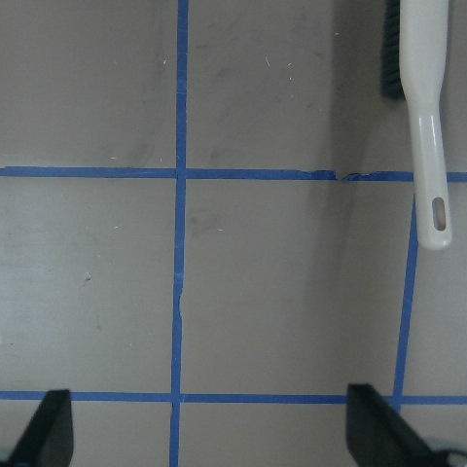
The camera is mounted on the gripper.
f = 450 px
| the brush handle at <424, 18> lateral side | Right. |
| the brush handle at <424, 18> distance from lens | 376 millimeters. |
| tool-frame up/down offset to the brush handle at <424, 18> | Up 215 millimeters. |
